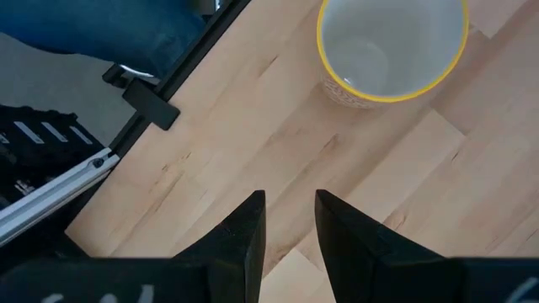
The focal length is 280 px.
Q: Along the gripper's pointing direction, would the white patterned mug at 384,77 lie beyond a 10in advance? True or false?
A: false
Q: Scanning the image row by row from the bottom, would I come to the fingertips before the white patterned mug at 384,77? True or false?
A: true
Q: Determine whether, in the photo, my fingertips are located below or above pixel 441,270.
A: above
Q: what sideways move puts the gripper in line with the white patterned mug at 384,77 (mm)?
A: right 100mm
